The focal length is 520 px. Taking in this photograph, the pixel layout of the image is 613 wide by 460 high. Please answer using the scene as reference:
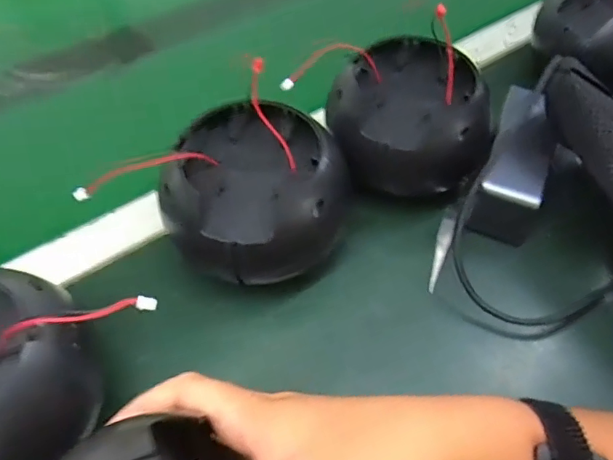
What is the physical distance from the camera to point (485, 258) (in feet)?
1.290

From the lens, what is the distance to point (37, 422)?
27.4 centimetres

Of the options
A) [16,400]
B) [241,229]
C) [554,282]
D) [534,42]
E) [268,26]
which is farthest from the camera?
[268,26]

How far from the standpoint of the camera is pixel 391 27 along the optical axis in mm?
668

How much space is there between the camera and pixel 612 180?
0.326 metres

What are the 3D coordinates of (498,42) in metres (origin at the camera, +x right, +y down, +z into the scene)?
(0.206, -0.200, 0.537)

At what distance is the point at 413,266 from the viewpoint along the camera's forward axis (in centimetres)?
38.3

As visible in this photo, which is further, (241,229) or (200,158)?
(200,158)

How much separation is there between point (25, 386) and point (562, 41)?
0.489 meters

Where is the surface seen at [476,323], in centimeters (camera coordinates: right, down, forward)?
(12.7, 6.9, 37.4)

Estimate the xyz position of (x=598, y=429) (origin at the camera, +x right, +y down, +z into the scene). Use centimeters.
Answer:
(14.8, 10.1, 25.1)

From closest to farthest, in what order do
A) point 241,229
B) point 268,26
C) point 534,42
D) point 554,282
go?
point 241,229 → point 554,282 → point 534,42 → point 268,26

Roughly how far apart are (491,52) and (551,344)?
318 millimetres

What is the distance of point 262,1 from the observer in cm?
72.6

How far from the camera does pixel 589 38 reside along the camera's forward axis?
437 mm

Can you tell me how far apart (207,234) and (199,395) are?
10.4 cm

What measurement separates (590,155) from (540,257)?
0.317 feet

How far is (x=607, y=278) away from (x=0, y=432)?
0.412 m

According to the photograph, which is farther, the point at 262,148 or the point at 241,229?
the point at 262,148

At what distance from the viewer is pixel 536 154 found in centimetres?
38.4

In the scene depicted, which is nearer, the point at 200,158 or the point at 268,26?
the point at 200,158

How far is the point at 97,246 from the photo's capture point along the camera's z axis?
404 mm

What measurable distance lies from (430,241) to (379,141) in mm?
90
